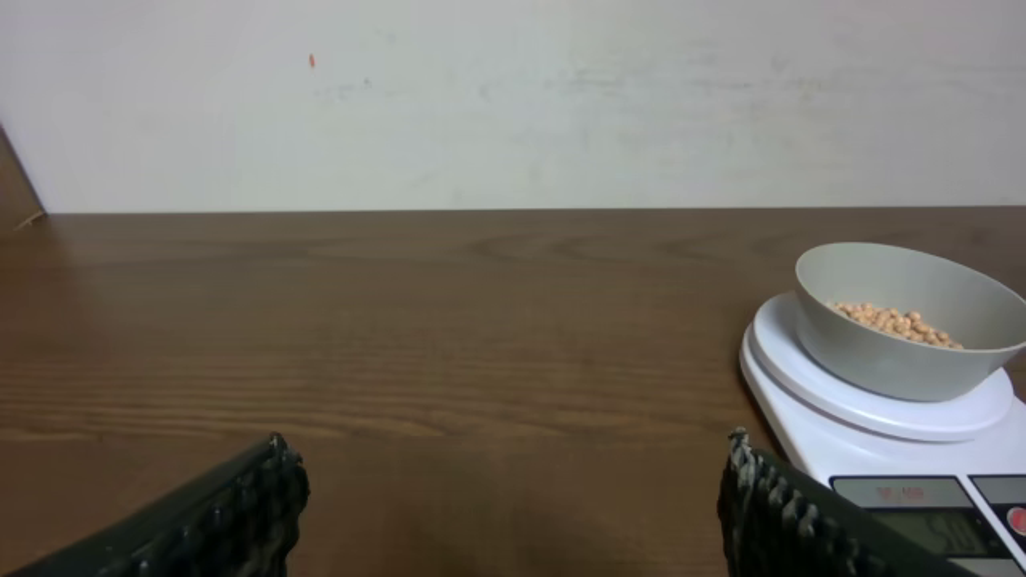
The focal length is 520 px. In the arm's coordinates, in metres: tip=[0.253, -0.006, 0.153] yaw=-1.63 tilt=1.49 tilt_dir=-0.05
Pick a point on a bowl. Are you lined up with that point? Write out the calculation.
Bowl: at (903, 279)
Spot straight below the gripper: below the picture
Offset right in the picture ≈ 0.254 m
Offset up in the picture ≈ 0.234 m
Picture right, in the arm's axes = (cos(yaw), sin(yaw)) = (cos(-1.63), sin(-1.63)) = (-0.059, -0.998)
Picture up, in the arm's axes = (-sin(yaw), cos(yaw)) = (0.998, -0.059)
Move = offset right × picture right + offset up × picture up = 0.254 × (-0.059, -0.998) + 0.234 × (0.998, -0.059) = (0.219, -0.267) m
Goal = tip + move = (0.253, -0.006) + (0.219, -0.267) = (0.472, -0.273) m
Distance to move = √(0.219² + (-0.267)²) = 0.345 m
Lined up (within 0.02 m)? 0.345 ≥ 0.02, so no
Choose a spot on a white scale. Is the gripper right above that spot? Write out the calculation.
White scale: at (920, 459)
Spot straight below the gripper: below the picture
Offset right in the picture ≈ 0.210 m
Offset up in the picture ≈ 0.123 m
Picture right, in the arm's axes = (cos(yaw), sin(yaw)) = (cos(-1.63), sin(-1.63)) = (-0.059, -0.998)
Picture up, in the arm's axes = (-sin(yaw), cos(yaw)) = (0.998, -0.059)
Move = offset right × picture right + offset up × picture up = 0.210 × (-0.059, -0.998) + 0.123 × (0.998, -0.059) = (0.110, -0.217) m
Goal = tip + move = (0.253, -0.006) + (0.110, -0.217) = (0.363, -0.223) m
Distance to move = √(0.110² + (-0.217)²) = 0.243 m
Lined up (within 0.02 m)? 0.243 ≥ 0.02, so no
